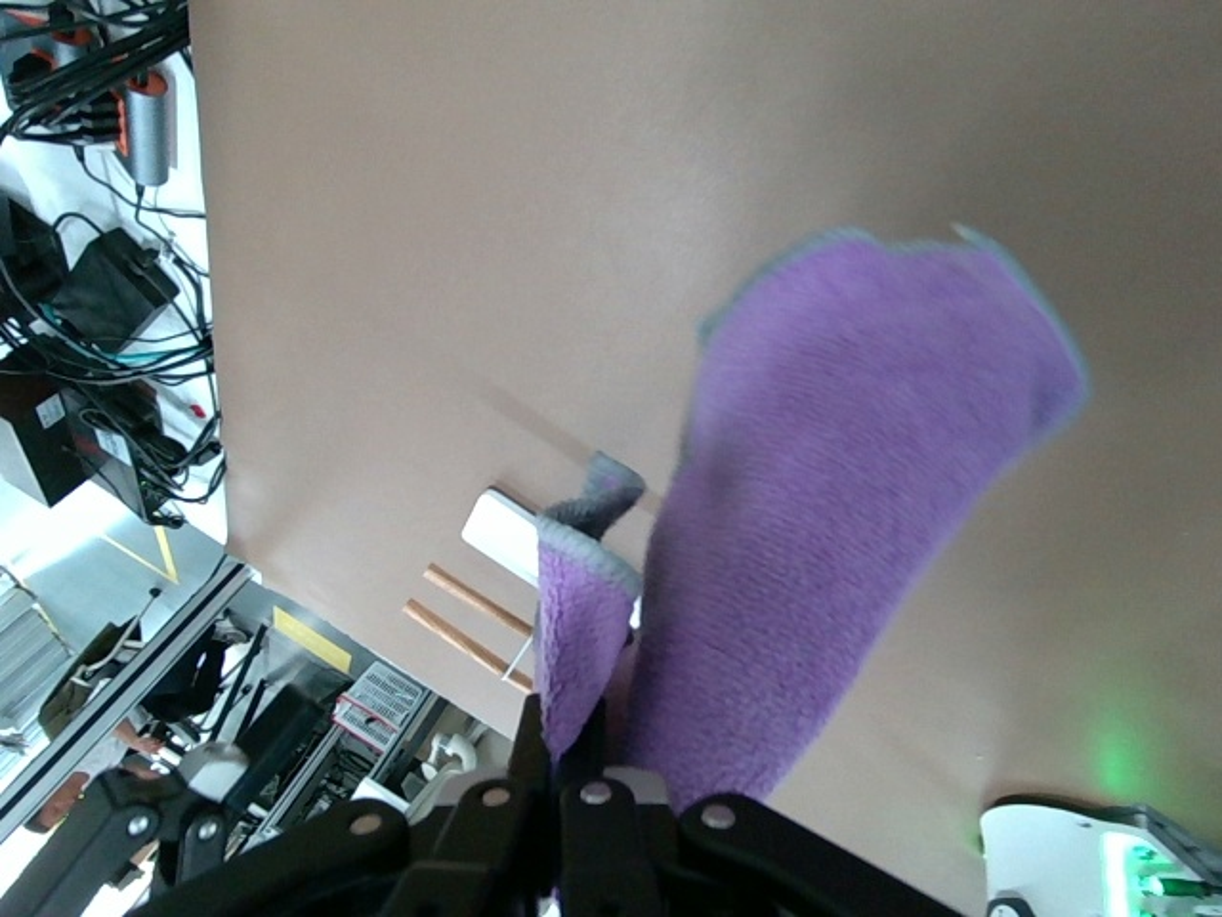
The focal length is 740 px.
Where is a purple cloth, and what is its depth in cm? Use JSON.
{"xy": [860, 497], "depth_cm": 16.7}
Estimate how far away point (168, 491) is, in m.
1.036
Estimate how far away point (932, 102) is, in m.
0.360
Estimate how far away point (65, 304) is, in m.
0.802
